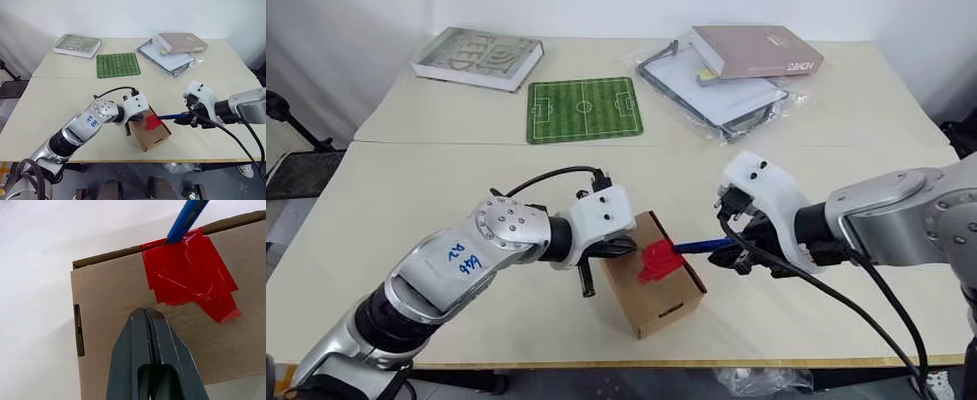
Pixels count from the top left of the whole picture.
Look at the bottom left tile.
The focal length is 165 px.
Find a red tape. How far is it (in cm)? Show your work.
Location: (189, 275)
Edge pixels: (156, 298), (226, 268)
Span in the image = √((226 − 156)² + (298 − 268)²) = 76 px
True span ≈ 4.9 cm
Distance from the camera = focal length × true span / span in the image = 165 × 4.9 / 76 = 10.6 cm
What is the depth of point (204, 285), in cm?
10.2
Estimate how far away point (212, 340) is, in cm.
9.0
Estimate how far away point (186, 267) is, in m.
0.107
